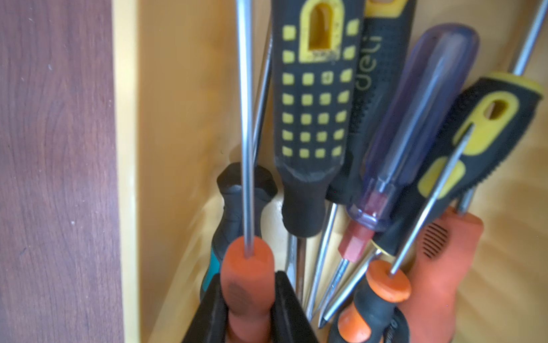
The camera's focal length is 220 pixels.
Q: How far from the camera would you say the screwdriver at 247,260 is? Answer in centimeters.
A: approx. 7.5 cm
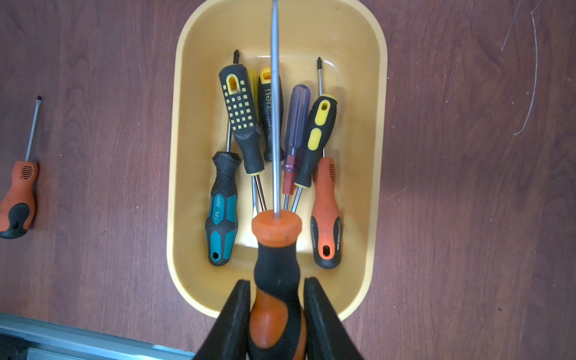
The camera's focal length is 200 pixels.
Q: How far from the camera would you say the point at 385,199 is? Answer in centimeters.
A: approx. 21.9 cm
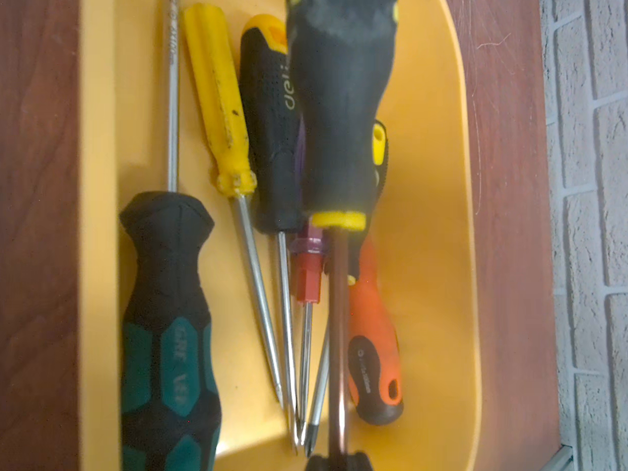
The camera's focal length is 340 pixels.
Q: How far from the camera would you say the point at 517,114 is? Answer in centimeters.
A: approx. 42.8 cm
